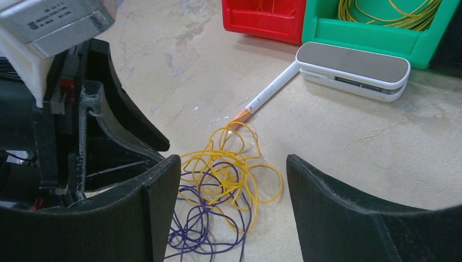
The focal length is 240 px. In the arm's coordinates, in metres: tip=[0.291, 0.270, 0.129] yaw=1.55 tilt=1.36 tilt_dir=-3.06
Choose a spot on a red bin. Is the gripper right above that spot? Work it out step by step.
Red bin: pixel (263, 18)
Spot straight below the gripper: (283, 192)
Error right in the picture: about 0.008 m, ignoring height (the point only appears left of the landing spot because of the viewpoint)
Error up in the picture: about 0.198 m
Picture right, in the arm's axes = (cos(yaw), sin(yaw)) = (cos(1.55), sin(1.55)) = (0.021, 1.000)
Picture up, in the arm's axes = (-sin(yaw), cos(yaw)) = (-1.000, 0.021)
Move = error right * picture right + error up * picture up = 0.008 * (0.021, 1.000) + 0.198 * (-1.000, 0.021) = (-0.198, 0.012) m
Target = tip + move = (0.291, 0.270) + (-0.198, 0.012) = (0.093, 0.282) m
Length of the move = sqrt((-0.198)^2 + 0.012^2) = 0.198 m
Lined up (within 0.02 m)? 0.198 >= 0.02, so no
